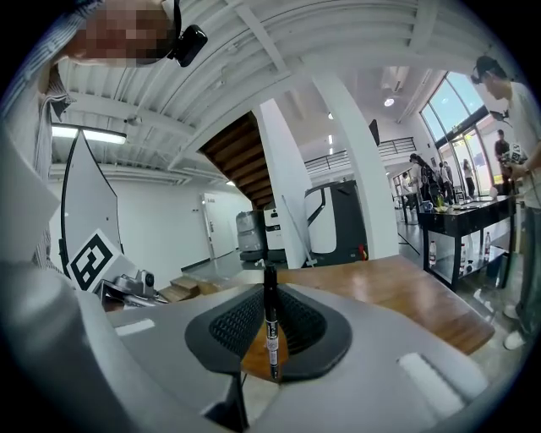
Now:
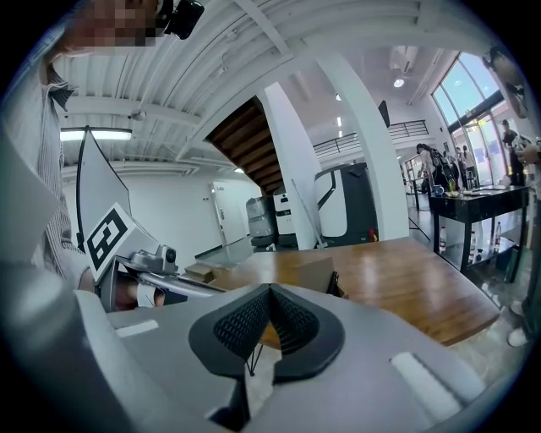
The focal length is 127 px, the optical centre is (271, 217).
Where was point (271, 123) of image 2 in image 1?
[264, 139]
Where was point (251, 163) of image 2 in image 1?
[243, 177]
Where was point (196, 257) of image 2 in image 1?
[182, 270]
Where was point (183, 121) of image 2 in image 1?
[178, 131]
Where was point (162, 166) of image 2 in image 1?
[154, 174]
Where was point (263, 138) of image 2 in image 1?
[256, 153]
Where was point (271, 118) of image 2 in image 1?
[265, 134]
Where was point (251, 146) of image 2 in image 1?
[244, 160]
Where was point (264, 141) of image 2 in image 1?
[256, 156]
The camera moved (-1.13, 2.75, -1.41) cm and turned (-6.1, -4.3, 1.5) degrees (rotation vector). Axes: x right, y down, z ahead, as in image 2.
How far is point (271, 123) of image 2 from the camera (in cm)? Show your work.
In image 1: (264, 139)
Lens distortion: too large to triangulate
Depth ≈ 128.2 cm
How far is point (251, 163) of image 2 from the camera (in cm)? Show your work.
In image 1: (243, 177)
Lens distortion: small
Without the rotation = (243, 177) rotated by (6.1, 4.3, -1.5) degrees = (251, 163)
Parallax in x = 251 − 251 = 0 px, too small to triangulate
Depth ≈ 278.7 cm
